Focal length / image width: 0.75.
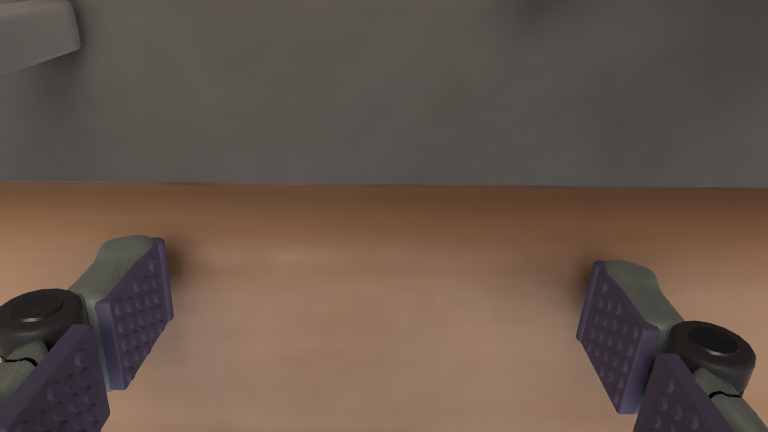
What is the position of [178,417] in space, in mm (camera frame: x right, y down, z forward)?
(-60, 59, 170)

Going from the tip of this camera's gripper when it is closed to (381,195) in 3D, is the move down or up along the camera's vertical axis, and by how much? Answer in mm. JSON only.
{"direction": "up", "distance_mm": 24}

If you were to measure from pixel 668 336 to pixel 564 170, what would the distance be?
2.858 ft

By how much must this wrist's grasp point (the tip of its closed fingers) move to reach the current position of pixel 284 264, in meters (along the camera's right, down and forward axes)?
(-0.024, -0.006, 0.011)

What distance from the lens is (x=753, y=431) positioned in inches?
3.56

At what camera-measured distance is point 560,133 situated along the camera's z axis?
91.6cm

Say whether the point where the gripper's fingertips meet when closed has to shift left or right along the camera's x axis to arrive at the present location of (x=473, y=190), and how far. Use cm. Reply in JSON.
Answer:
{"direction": "right", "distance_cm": 2.7}

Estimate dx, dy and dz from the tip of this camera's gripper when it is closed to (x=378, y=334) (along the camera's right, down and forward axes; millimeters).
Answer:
(0, 13, 17)

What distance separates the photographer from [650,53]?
86.2cm

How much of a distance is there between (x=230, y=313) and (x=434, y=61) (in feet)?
2.53

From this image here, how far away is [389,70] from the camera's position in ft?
2.88

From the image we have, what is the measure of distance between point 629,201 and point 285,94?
2.593ft

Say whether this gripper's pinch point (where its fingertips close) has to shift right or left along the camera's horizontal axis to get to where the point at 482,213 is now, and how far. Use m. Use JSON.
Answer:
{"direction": "right", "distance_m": 0.028}

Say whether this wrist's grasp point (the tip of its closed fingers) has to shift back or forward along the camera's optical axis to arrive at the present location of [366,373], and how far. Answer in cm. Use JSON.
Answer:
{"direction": "forward", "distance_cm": 2.3}

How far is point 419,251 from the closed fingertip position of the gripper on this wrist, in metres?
0.02

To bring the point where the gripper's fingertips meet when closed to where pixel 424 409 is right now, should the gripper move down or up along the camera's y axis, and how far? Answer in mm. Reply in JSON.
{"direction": "down", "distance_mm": 37}

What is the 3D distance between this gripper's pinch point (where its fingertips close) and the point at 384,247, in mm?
15

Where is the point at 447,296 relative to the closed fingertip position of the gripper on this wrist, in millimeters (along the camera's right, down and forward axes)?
(18, 2, 12)

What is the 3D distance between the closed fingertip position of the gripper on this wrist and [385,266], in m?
0.01

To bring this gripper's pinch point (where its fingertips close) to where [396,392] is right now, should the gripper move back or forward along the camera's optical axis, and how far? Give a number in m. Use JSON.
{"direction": "forward", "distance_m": 0.026}
